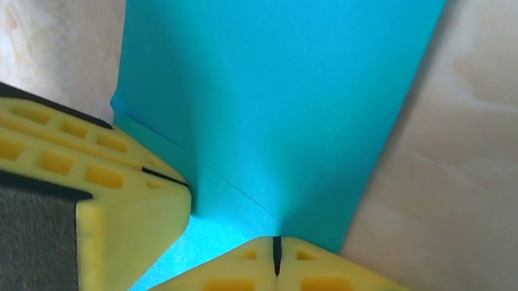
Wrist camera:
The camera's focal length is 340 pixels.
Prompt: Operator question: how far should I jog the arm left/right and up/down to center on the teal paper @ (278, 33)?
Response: Left: 0.0 inches, then up: 2.2 inches.

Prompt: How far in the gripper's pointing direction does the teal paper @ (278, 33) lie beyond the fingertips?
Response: 0.7 inches.

